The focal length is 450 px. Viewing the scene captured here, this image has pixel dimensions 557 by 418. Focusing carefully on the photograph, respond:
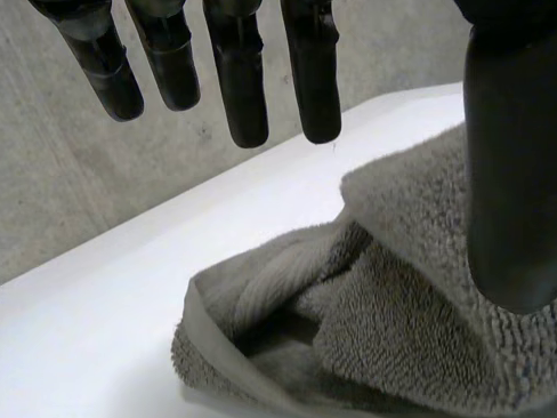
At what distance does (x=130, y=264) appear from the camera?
517 millimetres

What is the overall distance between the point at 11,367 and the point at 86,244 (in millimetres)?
298

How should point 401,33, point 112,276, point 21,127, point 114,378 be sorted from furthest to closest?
point 401,33 → point 21,127 → point 112,276 → point 114,378

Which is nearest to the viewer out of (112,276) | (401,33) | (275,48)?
(112,276)

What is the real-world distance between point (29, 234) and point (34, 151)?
0.114m

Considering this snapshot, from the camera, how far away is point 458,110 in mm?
657

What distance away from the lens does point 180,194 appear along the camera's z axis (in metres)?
0.752

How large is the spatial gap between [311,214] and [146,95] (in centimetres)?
38.5

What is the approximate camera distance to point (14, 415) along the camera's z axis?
1.025ft

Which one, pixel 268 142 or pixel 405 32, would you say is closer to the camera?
pixel 268 142

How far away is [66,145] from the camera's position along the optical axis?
656mm

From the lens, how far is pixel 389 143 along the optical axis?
0.617 meters

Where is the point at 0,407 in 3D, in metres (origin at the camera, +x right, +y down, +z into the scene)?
(-0.199, 0.143, 0.328)

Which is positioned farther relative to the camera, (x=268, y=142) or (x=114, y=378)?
(x=268, y=142)

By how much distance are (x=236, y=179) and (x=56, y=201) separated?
25.6 cm

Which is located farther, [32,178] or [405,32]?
[405,32]

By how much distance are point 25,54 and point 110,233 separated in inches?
10.15

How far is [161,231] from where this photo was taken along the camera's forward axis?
1.949ft

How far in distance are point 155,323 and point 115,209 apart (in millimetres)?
378

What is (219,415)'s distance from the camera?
0.775 ft

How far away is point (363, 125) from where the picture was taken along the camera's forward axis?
782 millimetres

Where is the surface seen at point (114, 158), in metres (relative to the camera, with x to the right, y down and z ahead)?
(-0.244, -0.075, 0.695)

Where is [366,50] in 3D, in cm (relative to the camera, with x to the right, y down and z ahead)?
(19.4, -34.5, 98.3)
